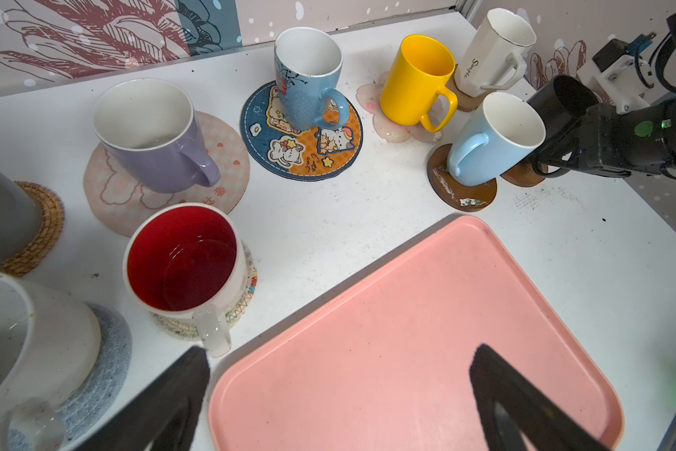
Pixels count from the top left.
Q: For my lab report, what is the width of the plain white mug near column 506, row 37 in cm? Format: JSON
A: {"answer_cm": 9.6}
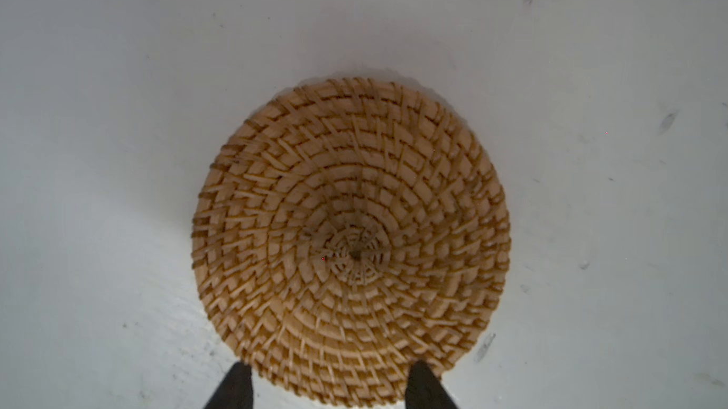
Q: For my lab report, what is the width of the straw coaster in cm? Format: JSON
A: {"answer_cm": 10.6}
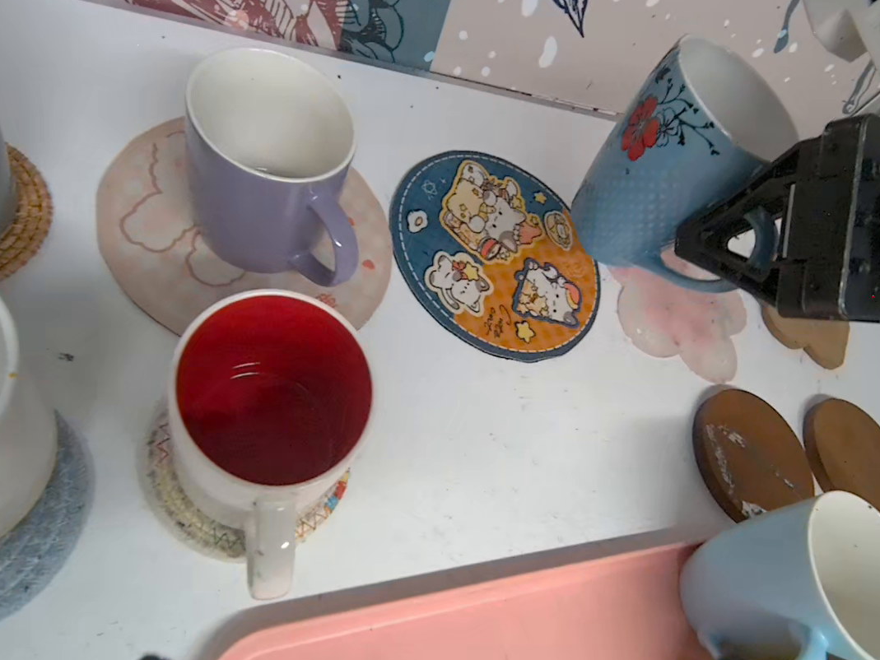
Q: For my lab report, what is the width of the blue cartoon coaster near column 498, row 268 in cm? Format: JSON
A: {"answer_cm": 17.7}
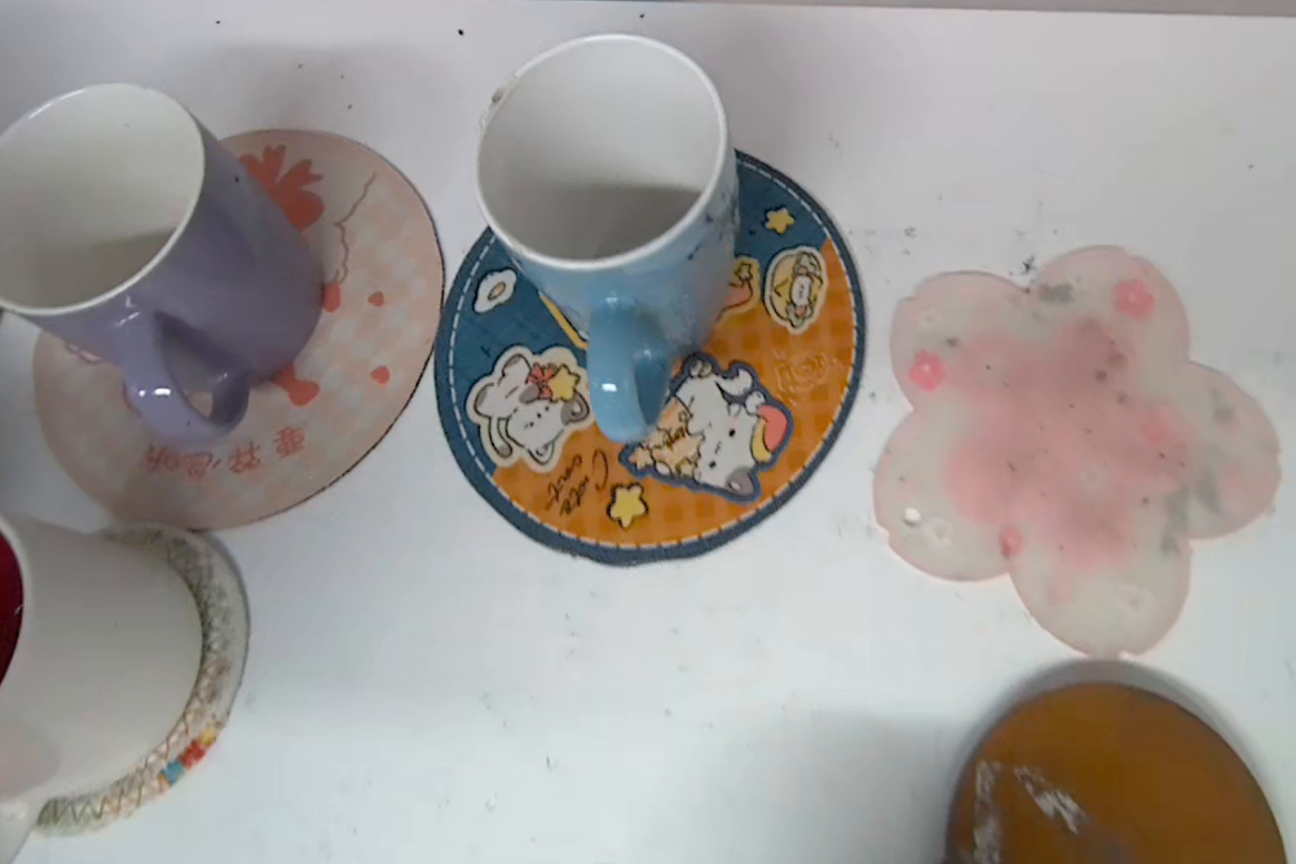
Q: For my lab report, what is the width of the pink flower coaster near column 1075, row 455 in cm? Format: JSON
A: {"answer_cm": 14.9}
